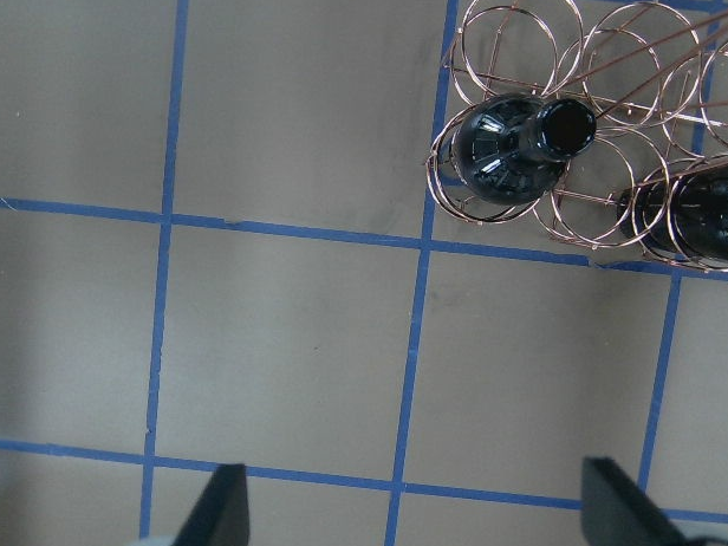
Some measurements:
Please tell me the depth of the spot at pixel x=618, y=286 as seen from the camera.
Approx. 510 millimeters.
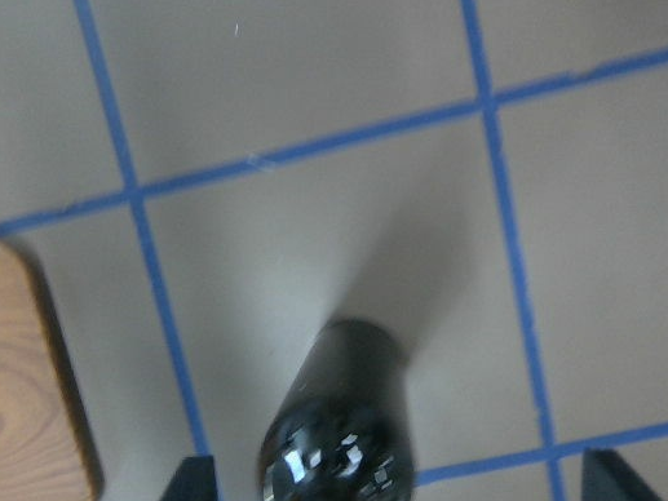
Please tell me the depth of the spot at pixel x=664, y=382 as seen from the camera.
Approx. 401 millimeters.
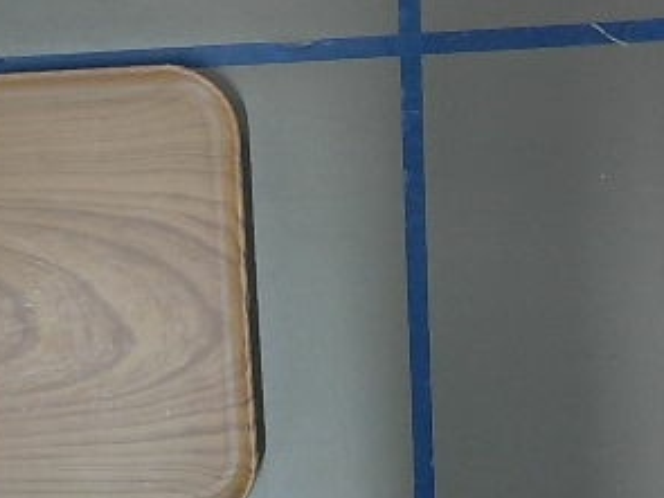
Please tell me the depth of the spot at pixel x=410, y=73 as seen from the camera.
Approx. 488 millimeters.
